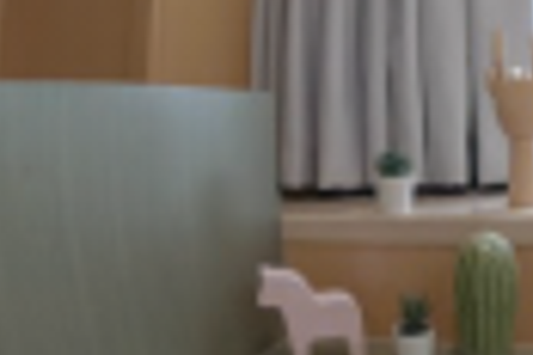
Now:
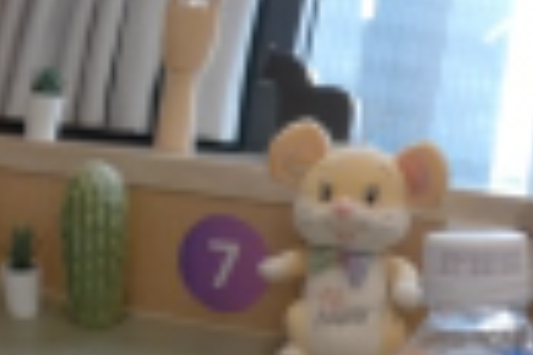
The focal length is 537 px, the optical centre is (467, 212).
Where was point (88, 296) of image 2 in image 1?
[490, 343]
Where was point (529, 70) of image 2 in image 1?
out of view
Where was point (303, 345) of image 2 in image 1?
out of view
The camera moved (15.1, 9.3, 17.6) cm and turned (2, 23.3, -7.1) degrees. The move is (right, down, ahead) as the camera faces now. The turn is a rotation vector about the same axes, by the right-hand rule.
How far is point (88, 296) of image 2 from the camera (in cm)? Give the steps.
In image 1: (490, 343)
Lens distortion: too large to triangulate
Depth ≈ 49.0 cm
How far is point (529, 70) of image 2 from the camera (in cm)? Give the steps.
In image 1: out of view, so can't triangulate
Depth ≈ 134.1 cm
